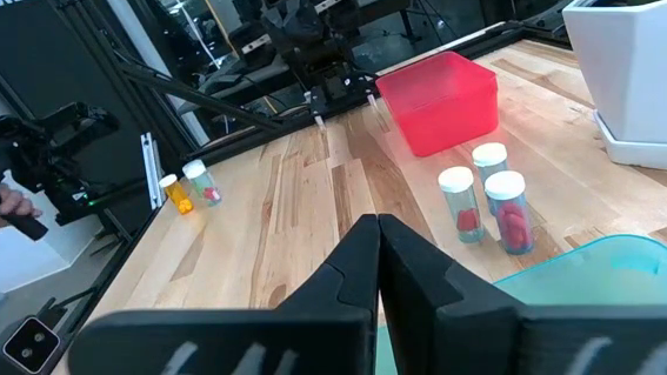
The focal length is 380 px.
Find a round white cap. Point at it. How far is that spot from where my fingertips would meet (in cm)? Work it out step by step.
Where the fingertips would meet: at (383, 229), depth ≈ 10.9 cm
Round white cap: at (457, 176), depth ≈ 30.0 cm
Ahead = object depth − fingertip depth = 30.0 − 10.9 = 19.1 cm
Right of the fingertips ≈ 7.7 cm
Down from the fingertips ≈ -0.9 cm
Total distance = √(ahead² + right² + down²) = √(19.1² + 7.7² + (-0.9)²) = 20.6 cm
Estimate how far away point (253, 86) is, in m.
1.088
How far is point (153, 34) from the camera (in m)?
3.050
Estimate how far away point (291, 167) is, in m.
0.597
